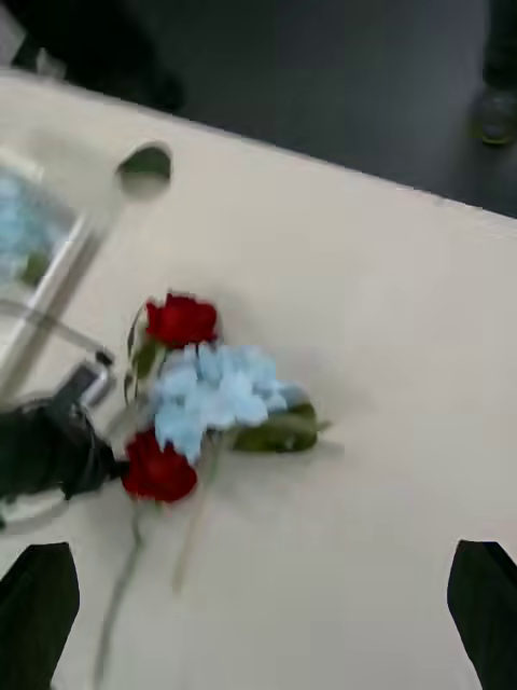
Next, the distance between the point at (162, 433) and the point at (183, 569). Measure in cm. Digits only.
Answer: 18.7
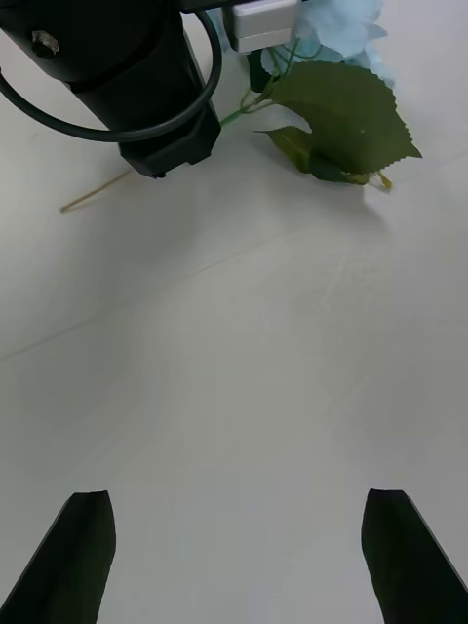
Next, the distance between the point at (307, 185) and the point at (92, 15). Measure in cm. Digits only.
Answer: 18.7
